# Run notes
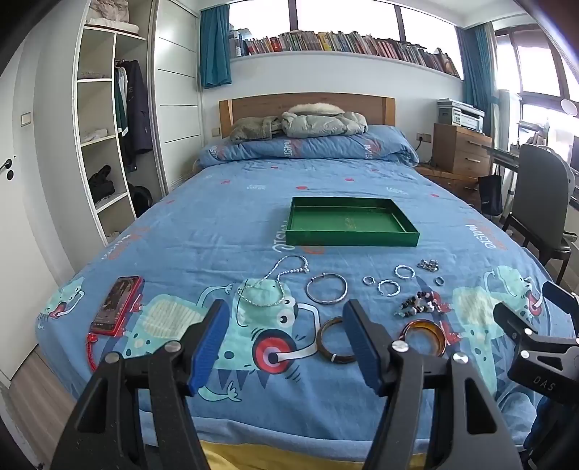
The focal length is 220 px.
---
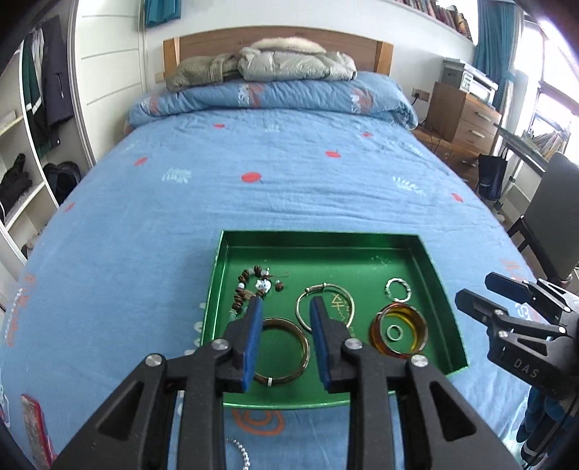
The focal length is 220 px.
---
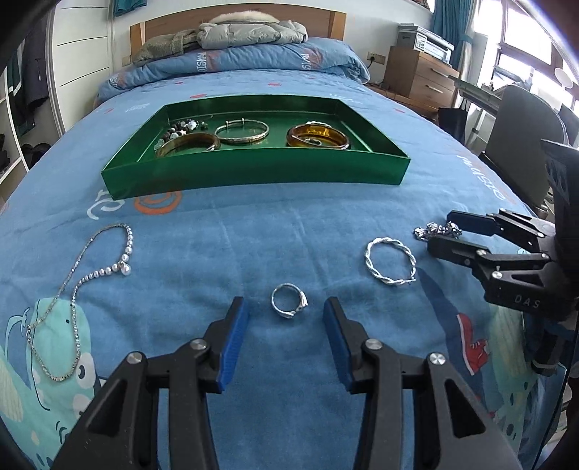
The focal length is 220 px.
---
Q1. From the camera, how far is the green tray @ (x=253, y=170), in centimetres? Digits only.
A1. 17.6

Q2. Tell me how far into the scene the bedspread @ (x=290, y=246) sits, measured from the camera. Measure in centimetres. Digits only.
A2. 14.7

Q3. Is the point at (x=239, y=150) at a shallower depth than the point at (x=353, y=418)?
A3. no

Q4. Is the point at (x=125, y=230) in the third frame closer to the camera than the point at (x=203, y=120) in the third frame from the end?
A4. yes

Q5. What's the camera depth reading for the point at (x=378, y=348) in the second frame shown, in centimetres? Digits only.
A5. 21.4

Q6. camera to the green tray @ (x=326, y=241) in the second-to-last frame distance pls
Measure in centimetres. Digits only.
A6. 31.2

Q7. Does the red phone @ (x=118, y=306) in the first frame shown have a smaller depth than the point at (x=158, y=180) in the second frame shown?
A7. yes

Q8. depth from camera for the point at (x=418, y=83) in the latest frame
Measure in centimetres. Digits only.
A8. 109.5

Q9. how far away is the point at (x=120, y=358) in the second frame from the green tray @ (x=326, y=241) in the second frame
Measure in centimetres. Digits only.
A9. 32.1

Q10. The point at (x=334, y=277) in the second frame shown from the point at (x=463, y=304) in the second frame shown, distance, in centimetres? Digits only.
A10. 17.7

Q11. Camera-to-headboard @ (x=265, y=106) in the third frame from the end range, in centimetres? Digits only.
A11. 165.9

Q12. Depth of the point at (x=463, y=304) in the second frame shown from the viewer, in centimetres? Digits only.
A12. 12.9

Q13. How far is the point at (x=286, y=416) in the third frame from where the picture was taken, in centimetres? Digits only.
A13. 8.5

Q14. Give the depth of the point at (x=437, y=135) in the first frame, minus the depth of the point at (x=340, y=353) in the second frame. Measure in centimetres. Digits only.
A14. 148.7

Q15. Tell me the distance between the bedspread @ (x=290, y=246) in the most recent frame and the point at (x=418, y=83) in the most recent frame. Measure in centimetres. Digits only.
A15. 179.5

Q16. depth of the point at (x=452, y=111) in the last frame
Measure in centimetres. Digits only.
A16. 106.9

